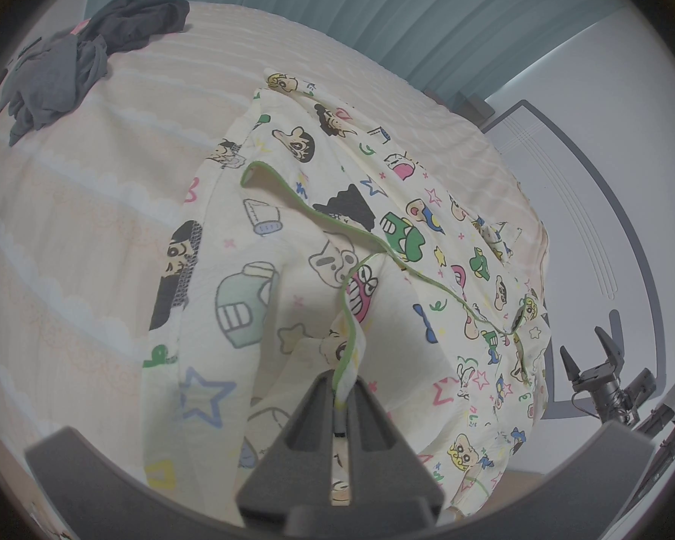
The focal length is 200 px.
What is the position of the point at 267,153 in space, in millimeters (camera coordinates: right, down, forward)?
(-47, -78, 115)

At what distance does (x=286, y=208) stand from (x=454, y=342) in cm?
19.6

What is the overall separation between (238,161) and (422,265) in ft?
0.588

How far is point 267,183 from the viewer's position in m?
0.129

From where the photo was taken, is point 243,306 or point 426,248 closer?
point 243,306

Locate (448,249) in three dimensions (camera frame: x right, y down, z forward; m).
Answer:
(0.130, -0.025, 0.209)

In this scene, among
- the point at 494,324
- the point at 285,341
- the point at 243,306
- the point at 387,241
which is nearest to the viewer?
the point at 243,306

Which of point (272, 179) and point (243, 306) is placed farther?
point (272, 179)

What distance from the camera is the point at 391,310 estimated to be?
11.8 centimetres

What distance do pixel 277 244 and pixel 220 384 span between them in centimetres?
8.4

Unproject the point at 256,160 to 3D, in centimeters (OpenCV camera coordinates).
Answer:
(-5.3, -7.3, 11.3)

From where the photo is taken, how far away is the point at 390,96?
16.38 inches

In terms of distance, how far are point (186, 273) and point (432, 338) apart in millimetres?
142

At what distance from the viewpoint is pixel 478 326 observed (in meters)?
0.203

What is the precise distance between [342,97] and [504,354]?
0.480 meters

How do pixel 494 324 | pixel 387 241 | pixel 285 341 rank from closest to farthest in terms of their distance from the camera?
pixel 285 341
pixel 387 241
pixel 494 324

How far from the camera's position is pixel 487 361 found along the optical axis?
0.194 metres

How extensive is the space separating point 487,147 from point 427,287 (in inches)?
26.06

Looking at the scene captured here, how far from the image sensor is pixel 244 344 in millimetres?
89

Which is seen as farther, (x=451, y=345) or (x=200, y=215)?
(x=451, y=345)

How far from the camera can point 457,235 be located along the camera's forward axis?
0.226 metres

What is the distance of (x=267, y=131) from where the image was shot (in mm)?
153

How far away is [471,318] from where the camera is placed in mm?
190
